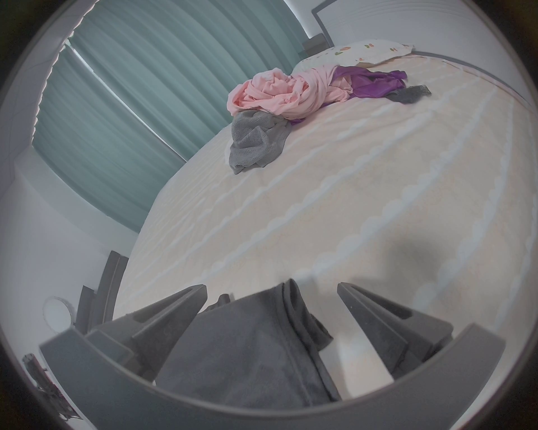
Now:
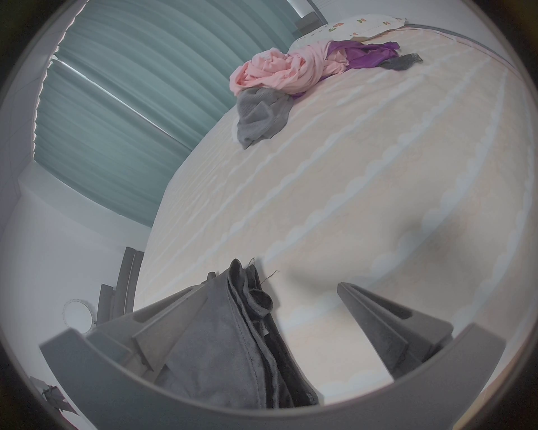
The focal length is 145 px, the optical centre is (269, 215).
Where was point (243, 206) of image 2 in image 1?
[227, 243]
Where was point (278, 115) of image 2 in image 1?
[273, 143]
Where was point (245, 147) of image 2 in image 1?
[236, 172]
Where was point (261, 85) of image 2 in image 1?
[259, 108]
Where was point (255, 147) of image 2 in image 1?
[246, 175]
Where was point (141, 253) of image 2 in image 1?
[125, 258]
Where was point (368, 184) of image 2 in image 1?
[363, 246]
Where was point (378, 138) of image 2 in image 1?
[380, 188]
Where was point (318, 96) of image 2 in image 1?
[317, 125]
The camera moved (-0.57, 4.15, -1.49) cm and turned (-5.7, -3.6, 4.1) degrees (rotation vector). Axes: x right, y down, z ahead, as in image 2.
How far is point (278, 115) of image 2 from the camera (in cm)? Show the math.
In image 1: (273, 143)
Lens distortion: too large to triangulate
Depth ≈ 27.4 cm
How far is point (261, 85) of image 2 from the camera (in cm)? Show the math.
In image 1: (259, 108)
Lens distortion: too large to triangulate
Depth ≈ 26.0 cm
